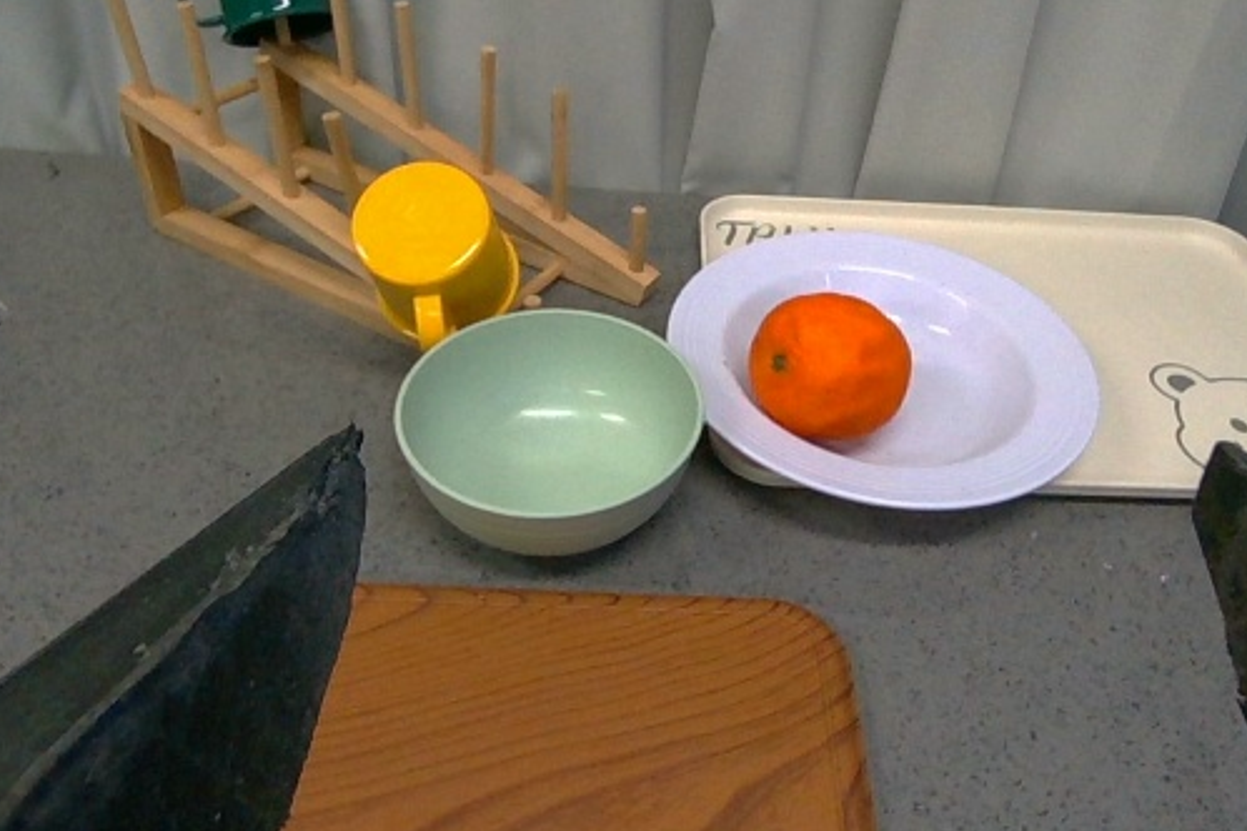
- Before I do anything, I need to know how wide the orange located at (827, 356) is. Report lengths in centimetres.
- Looks like 8.0 centimetres.
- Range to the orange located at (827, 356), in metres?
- Estimated at 0.482 metres.
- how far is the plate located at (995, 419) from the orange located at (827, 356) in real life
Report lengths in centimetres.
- I'd say 12.4 centimetres.
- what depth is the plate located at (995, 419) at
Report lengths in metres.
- Looks like 0.543 metres.
